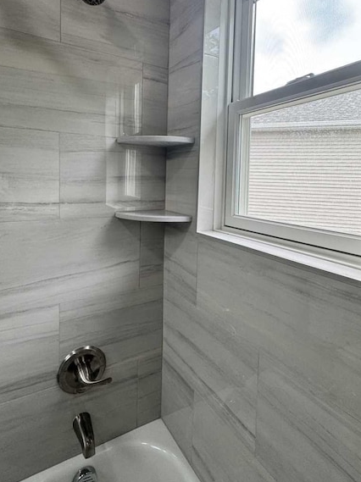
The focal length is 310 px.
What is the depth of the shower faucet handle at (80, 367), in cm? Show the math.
Edge pixels: (56, 378), (106, 360)
Real size ≈ 20.9 cm
Size in the image = √((106 - 56)² + (378 - 360)²) = 53 px
Distance = focal length · real size / size in the image = 310 · 20.9 / 53 = 122.2 cm
